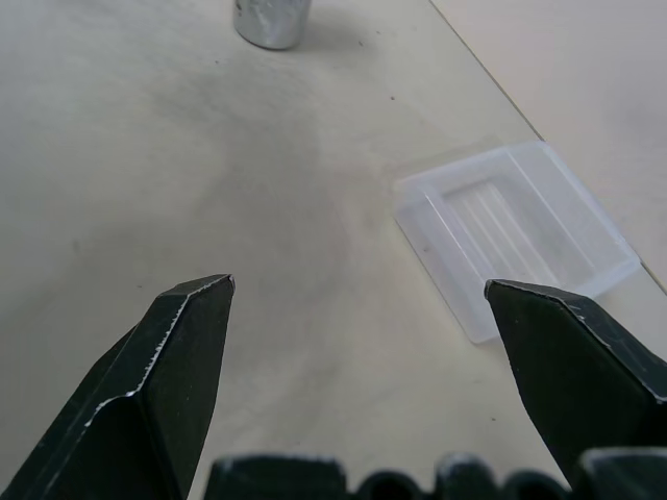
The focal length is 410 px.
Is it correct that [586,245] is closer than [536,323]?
No

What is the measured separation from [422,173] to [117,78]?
20.1 centimetres

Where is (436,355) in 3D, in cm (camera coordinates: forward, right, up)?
(21.9, 5.9, -5.7)

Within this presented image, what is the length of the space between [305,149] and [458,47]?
19.3 centimetres

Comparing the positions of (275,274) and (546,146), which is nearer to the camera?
(275,274)

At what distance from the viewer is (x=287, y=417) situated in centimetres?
18.5

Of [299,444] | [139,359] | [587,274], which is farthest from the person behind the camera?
[587,274]

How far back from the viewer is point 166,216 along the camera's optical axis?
0.216 meters

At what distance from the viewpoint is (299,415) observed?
0.187m

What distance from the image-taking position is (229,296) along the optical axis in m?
0.103

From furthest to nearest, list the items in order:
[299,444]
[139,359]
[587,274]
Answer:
[587,274] > [299,444] > [139,359]

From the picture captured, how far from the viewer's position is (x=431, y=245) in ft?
0.815

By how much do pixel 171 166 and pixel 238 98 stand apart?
6.9cm

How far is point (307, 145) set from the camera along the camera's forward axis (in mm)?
262

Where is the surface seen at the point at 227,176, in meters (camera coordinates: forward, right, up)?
(0.237, -0.057, 0.042)

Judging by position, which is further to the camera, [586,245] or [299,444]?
[586,245]

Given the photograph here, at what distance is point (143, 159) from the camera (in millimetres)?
227

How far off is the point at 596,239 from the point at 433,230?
12.3cm

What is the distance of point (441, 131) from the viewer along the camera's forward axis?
29.8 centimetres

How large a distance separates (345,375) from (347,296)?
0.140 feet

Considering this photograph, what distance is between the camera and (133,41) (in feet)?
0.861

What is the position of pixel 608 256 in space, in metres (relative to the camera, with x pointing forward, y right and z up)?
(0.272, 0.189, -0.005)

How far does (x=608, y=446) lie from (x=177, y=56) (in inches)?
11.56
